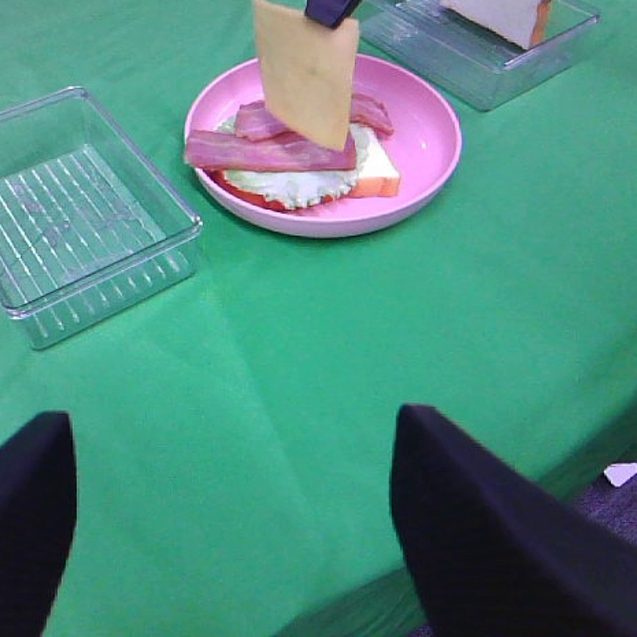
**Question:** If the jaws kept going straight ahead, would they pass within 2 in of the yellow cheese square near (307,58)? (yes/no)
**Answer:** no

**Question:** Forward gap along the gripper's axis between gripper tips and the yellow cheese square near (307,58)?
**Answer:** Close to 35.2 cm.

